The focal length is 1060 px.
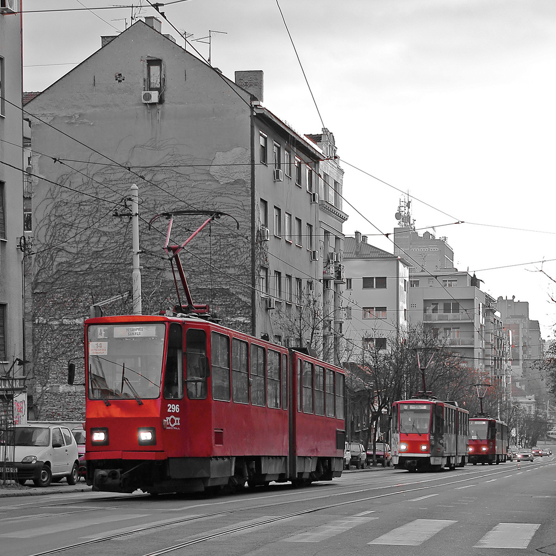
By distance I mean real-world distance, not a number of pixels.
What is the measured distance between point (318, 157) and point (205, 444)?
125ft

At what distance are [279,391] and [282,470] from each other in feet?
5.92

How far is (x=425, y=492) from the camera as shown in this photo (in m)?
22.1

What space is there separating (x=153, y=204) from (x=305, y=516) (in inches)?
1201

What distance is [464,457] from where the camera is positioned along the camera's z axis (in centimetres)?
5365

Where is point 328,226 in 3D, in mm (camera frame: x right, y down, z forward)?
(2850, -2913, 60437)

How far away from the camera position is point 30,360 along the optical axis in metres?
43.3

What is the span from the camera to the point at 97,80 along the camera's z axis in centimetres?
4434

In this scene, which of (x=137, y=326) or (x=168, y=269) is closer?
(x=137, y=326)

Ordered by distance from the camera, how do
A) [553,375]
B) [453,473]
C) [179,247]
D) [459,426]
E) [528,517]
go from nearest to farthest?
[528,517] < [179,247] < [453,473] < [459,426] < [553,375]

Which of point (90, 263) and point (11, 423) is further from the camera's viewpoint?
point (90, 263)

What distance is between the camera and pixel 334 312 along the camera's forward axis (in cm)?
5897

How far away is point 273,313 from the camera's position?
46.9 meters

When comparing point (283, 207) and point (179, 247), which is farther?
point (283, 207)

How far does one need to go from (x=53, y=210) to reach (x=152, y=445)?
92.6ft

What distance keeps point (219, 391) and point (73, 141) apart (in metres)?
27.6

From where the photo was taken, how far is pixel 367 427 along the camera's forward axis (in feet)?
237

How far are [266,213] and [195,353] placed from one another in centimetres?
2854

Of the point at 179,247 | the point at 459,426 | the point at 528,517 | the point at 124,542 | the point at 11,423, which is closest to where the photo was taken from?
the point at 124,542

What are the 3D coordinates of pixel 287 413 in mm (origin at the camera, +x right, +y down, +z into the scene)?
(195, 2907, 22703)

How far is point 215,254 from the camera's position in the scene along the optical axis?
43554mm

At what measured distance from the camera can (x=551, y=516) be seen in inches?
629

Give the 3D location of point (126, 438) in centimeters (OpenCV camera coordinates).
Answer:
(-246, 261, 1727)
